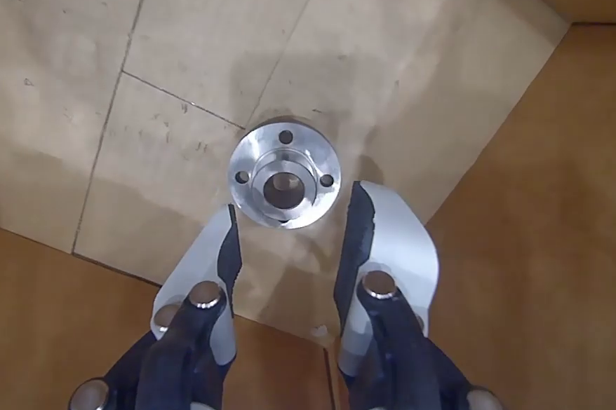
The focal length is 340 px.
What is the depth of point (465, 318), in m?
0.140
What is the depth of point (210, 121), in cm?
16.1
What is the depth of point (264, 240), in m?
0.192
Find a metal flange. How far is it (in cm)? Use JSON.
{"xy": [284, 179], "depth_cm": 16.1}
